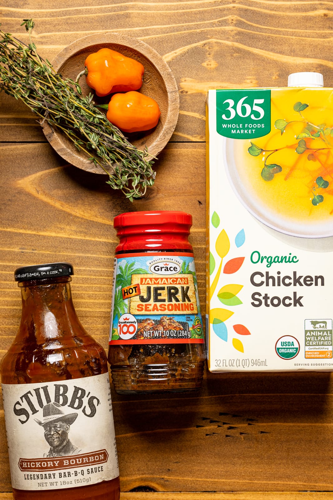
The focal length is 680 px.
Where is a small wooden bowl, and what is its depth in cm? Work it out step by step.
Pixel: (150, 88)
Edges: (42, 125), (171, 73)
Size in pixels = √((171 − 42)² + (125 − 73)²) = 139 px
Real size ≈ 9.9 cm
Distance from the camera = focal length × real size ÷ size in pixels = 680 × 9.9 ÷ 139 = 48.4 cm
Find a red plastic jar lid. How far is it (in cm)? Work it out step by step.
Pixel: (153, 230)
Edges: (117, 231), (189, 229)
Size in pixels = √((189 − 117)² + (231 − 229)²) = 72 px
Real size ≈ 4.8 cm
Distance from the camera = focal length × real size ÷ size in pixels = 680 × 4.8 ÷ 72 = 45.3 cm
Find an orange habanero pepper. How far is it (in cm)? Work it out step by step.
Pixel: (113, 72)
Edges: (85, 67), (142, 77)
Size in pixels = √((142 − 85)² + (77 − 67)²) = 58 px
Real size ≈ 4.0 cm
Distance from the camera = focal length × real size ÷ size in pixels = 680 × 4.0 ÷ 58 = 46.9 cm
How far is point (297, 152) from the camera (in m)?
0.448
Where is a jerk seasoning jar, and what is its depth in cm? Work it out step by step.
Pixel: (154, 305)
Edges: (153, 212), (156, 391)
Size in pixels = √((156 − 153)² + (391 − 212)²) = 179 px
Real size ≈ 11.7 cm
Distance from the camera = focal length × real size ÷ size in pixels = 680 × 11.7 ÷ 179 = 44.4 cm
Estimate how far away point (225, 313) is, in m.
0.448
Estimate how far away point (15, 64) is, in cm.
46.7
